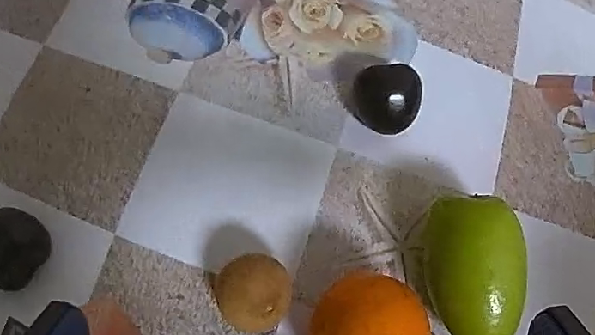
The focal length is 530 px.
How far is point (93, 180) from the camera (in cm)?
18.7
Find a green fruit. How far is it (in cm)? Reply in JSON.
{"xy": [473, 238], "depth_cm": 16.3}
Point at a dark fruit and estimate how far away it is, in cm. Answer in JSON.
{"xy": [10, 238], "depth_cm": 15.5}
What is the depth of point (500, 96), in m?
0.221
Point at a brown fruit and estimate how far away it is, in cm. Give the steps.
Location: (253, 289)
Opposite edges: (225, 321), (281, 265)
Apparent size = sqrt((281 - 225)^2 + (321 - 265)^2) = 79 px
Real size: about 2.5 cm
Depth = focal length * real size / apparent size = 530 * 2.5 / 79 = 16.8 cm
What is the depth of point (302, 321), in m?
0.178
